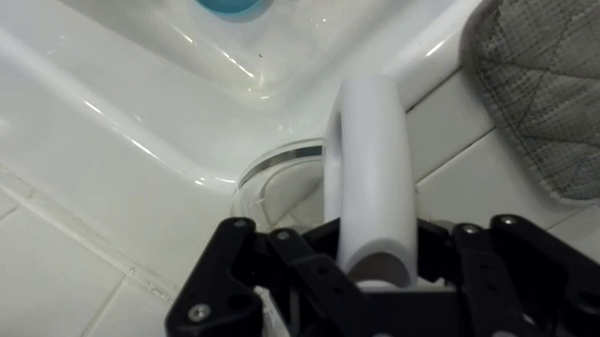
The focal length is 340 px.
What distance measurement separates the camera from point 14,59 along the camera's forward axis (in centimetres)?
25.8

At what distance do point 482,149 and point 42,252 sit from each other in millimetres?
378

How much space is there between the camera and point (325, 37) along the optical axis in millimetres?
409

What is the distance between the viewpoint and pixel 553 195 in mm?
274

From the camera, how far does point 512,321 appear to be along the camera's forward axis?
74 millimetres

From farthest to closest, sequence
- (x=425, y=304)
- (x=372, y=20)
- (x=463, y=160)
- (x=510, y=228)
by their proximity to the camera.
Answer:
(x=372, y=20), (x=463, y=160), (x=510, y=228), (x=425, y=304)

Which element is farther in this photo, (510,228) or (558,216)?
(558,216)

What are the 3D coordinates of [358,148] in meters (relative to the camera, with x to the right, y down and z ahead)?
(0.024, -0.010, 0.148)

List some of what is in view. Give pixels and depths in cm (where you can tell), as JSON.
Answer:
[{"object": "glass carafe", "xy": [285, 182]}, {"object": "white handle", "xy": [375, 173], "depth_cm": 13.9}]

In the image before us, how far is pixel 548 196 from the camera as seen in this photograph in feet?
0.928

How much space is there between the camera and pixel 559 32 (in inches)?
8.64

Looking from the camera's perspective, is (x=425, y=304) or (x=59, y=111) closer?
(x=425, y=304)

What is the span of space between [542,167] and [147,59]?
38.0cm

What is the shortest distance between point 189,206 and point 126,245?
8.3 cm

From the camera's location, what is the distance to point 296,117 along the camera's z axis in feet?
1.314

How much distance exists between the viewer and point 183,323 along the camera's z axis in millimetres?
83

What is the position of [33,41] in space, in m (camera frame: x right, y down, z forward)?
(-0.205, -0.099, 0.263)

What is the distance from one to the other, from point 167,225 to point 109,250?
0.070 metres
